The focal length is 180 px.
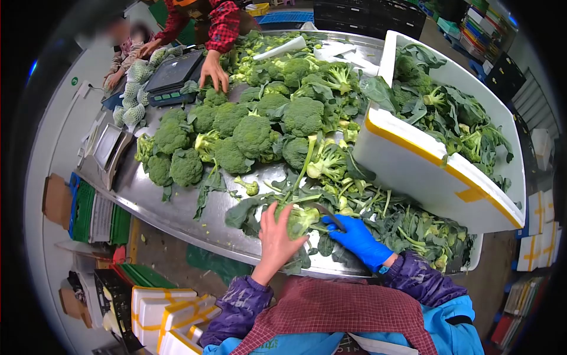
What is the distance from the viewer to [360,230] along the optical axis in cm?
36.2

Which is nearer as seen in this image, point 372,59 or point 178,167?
point 178,167

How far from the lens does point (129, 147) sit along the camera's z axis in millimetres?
668

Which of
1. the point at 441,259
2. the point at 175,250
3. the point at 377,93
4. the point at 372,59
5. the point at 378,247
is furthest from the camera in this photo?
the point at 175,250

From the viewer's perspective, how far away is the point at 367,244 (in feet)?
1.121

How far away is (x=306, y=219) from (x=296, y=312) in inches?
10.17

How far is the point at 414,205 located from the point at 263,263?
1.471 ft

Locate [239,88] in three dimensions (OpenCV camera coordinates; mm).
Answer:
(-216, -402, 698)

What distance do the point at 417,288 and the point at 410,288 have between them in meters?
0.017

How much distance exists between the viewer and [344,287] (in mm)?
251

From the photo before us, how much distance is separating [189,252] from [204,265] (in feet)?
0.542

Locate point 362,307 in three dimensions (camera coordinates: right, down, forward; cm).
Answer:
(10.2, 17.6, 19.4)

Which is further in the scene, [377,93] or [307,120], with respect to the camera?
[307,120]

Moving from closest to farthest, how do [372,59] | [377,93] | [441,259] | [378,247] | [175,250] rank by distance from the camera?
[377,93], [378,247], [441,259], [372,59], [175,250]

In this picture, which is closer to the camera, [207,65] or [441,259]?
[441,259]

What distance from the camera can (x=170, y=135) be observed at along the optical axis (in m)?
0.447

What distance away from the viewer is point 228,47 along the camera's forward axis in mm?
549

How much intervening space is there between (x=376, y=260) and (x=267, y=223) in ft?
0.813

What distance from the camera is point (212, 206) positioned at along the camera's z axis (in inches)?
21.53

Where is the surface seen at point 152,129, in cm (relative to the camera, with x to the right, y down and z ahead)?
(-68.6, -25.8, 69.9)

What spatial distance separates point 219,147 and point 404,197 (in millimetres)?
542

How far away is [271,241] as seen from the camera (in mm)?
364

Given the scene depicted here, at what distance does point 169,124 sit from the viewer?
0.448m
